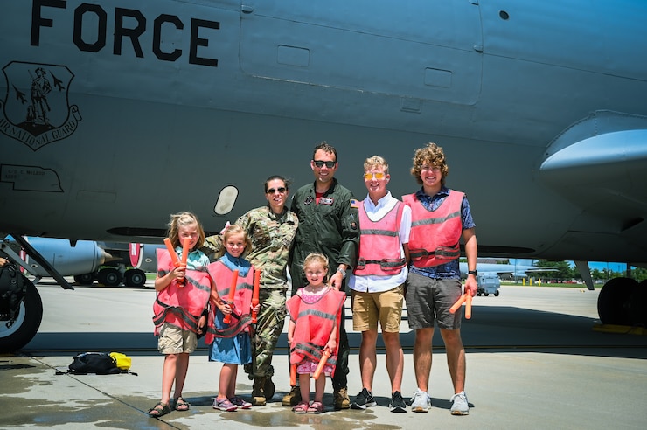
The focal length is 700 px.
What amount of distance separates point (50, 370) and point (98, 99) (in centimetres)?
279

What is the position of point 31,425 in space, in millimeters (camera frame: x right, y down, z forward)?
(-1838, 1325, 4422)

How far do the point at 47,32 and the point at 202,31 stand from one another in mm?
1578

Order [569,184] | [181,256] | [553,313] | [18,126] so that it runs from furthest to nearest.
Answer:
1. [553,313]
2. [569,184]
3. [18,126]
4. [181,256]

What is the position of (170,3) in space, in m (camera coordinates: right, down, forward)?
(-1.64, -2.26, 7.52)

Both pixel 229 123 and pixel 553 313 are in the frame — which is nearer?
pixel 229 123

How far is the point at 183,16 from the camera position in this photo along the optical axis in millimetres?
7578

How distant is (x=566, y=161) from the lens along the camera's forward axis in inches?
366

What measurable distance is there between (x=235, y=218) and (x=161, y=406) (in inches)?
151

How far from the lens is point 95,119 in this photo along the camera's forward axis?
24.3ft

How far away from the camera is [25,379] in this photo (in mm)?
6094

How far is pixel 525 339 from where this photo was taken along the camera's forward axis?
1152cm

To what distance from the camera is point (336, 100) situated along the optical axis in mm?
8250

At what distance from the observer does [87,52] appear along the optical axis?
23.8 ft

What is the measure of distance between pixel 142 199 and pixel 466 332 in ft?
23.2

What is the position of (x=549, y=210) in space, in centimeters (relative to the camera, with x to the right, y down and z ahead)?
(311, -7, 965)

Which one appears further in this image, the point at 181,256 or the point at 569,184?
the point at 569,184

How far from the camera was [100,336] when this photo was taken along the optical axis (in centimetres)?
1023

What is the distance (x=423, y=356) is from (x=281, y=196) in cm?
172

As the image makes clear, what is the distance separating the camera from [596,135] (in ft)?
31.1

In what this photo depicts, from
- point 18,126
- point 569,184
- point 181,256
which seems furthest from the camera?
point 569,184

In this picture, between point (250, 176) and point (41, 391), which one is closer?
point (41, 391)

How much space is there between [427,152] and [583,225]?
5056mm
